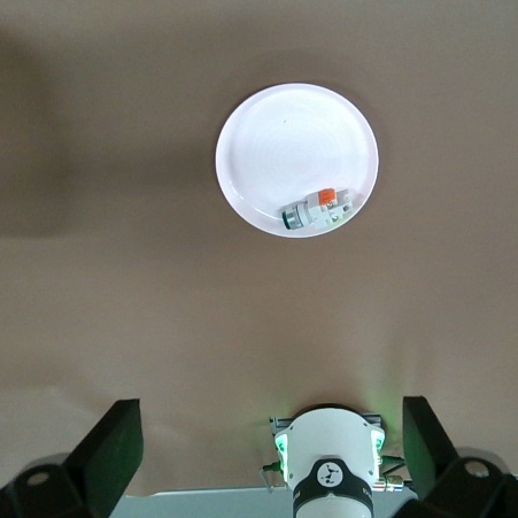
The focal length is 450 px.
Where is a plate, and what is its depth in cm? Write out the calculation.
Position in the image: (296, 139)
Opposite edges: (216, 160), (377, 160)
Size in pixels = 377 - 216 = 161 px
Physical size: about 18.4 cm
Distance = focal length * physical size / size in pixels = 450 * 18.4 / 161 = 51.4 cm
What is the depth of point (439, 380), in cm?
70.9
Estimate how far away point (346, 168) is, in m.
0.523
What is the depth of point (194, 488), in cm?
86.8
